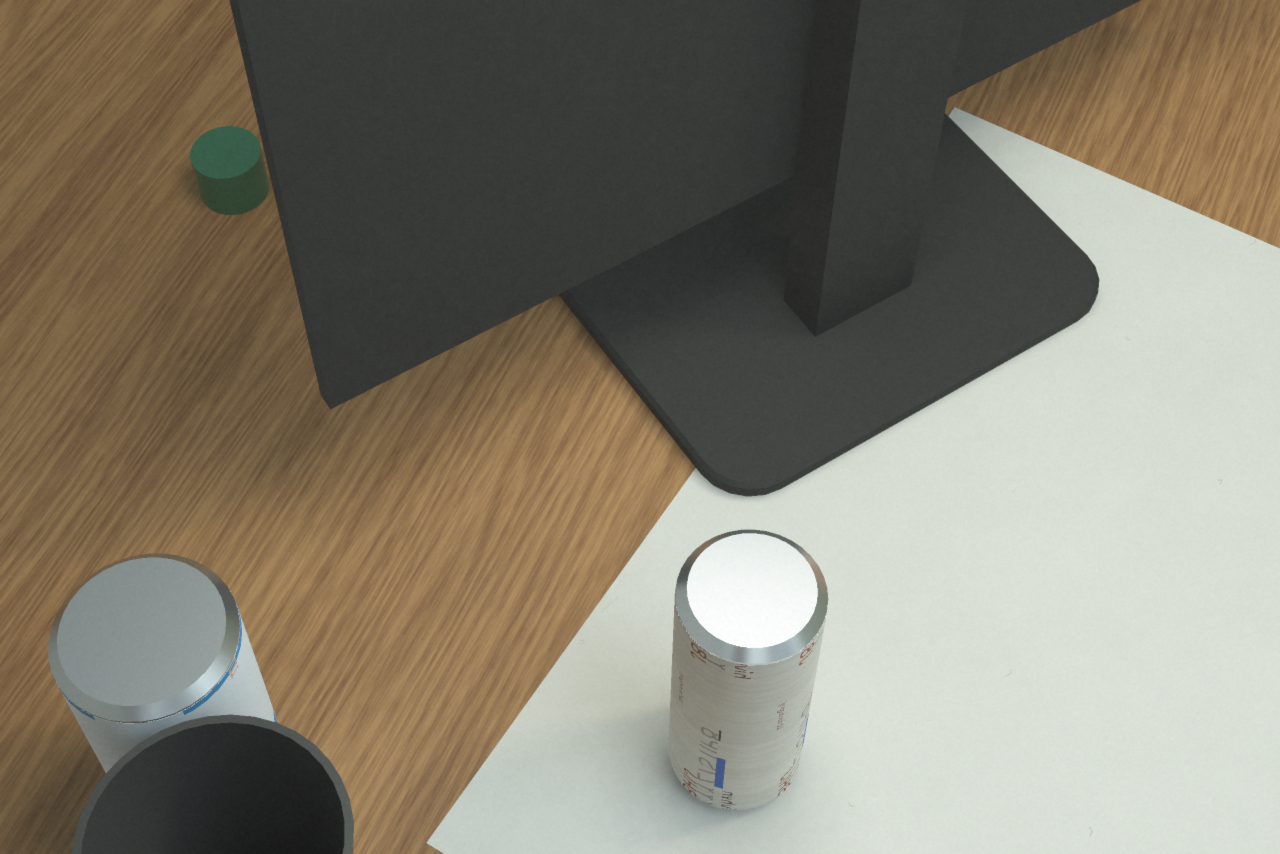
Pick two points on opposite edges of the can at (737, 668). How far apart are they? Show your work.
True size: about 5.1 cm
Endpoints: (672, 666), (815, 672)
Size in the image = sqrt((815 - 672)^2 + (672 - 666)^2) = 143 px
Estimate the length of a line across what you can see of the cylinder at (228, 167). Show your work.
True size: about 4.3 cm
Endpoints: (219, 127), (240, 213)
Size in the image = sqrt((240 - 219)^2 + (213 - 127)^2) = 89 px
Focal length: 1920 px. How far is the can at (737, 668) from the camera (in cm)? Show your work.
Depth = focal length * true size / size in the image = 1920 * 5.1 / 143 = 68.5 cm
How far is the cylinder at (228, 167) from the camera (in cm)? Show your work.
Depth = focal length * true size / size in the image = 1920 * 4.3 / 89 = 92.8 cm
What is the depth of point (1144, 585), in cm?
81.5
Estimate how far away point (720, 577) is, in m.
0.662
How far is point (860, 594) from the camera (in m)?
0.811
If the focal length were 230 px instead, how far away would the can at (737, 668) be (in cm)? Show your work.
Depth = focal length * true size / size in the image = 230 * 5.1 / 143 = 8.2 cm
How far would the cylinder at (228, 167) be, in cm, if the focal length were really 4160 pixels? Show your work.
Depth = focal length * true size / size in the image = 4160 * 4.3 / 89 = 201.0 cm
